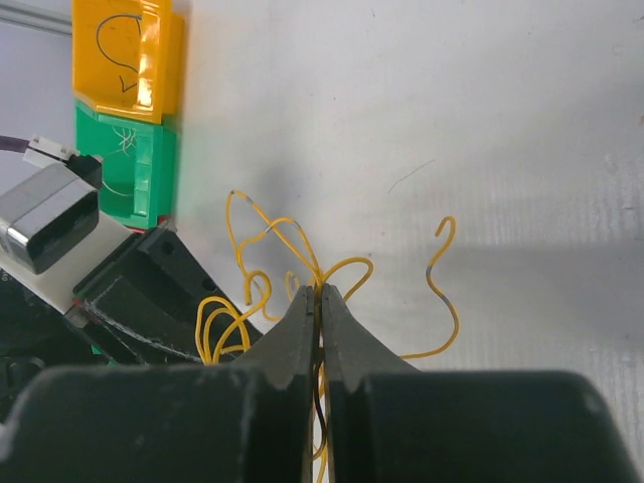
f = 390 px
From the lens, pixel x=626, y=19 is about 13.4cm away.
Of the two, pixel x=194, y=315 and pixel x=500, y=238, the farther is pixel x=194, y=315.
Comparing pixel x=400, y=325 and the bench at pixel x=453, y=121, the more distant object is pixel x=400, y=325.
